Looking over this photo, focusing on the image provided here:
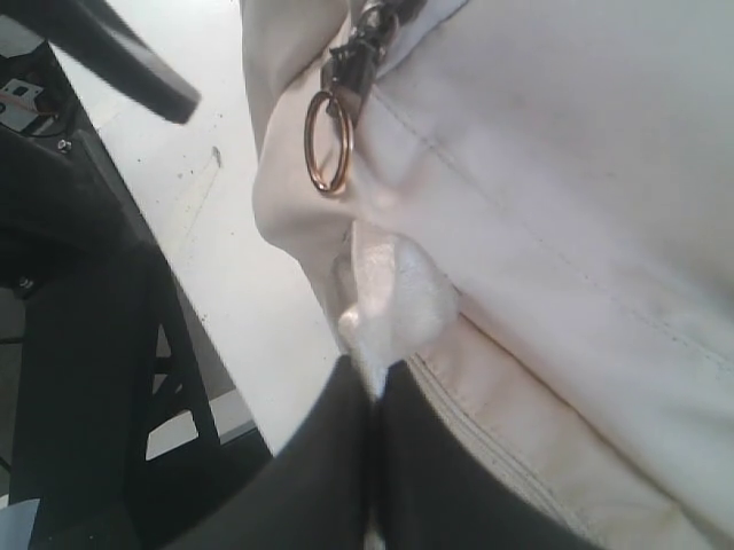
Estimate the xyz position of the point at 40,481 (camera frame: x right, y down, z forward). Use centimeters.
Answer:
(-25.8, 18.2, 45.3)

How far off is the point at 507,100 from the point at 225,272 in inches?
9.21

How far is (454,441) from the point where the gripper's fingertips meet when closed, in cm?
3.8

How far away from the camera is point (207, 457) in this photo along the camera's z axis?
538 millimetres

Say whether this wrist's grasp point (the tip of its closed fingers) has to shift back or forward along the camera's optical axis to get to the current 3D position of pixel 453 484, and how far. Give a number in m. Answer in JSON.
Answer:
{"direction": "back", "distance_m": 0.048}

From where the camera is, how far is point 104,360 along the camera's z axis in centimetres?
42.2

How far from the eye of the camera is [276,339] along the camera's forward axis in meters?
0.361

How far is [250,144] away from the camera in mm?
407

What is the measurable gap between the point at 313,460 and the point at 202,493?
19.72 inches

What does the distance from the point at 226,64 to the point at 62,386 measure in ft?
0.896

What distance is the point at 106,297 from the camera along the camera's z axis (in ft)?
1.344

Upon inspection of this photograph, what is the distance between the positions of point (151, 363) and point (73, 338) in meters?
0.059

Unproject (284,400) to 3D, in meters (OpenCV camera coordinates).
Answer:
(-0.050, 0.091, 0.348)

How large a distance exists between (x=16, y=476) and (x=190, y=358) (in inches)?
6.27

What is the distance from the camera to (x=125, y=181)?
0.435m

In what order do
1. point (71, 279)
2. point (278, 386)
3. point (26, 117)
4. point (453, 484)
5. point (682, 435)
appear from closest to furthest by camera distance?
point (453, 484), point (682, 435), point (278, 386), point (71, 279), point (26, 117)

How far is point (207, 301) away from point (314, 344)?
3.39 inches

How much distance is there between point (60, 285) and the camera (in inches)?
16.30

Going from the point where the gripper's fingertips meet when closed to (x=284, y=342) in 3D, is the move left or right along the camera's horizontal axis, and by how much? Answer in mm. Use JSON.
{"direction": "left", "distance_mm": 53}

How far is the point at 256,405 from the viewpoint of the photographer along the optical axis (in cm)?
35.3

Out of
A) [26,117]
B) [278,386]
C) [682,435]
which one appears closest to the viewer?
[682,435]

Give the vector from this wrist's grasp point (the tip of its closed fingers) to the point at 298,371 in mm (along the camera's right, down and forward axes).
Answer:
(-43, 40, 230)

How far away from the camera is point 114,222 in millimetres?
406

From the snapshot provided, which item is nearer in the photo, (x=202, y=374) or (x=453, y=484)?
(x=453, y=484)

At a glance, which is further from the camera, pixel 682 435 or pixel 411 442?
pixel 682 435

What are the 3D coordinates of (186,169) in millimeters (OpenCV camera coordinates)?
(-133, -62, 419)

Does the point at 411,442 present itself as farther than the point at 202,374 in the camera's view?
No
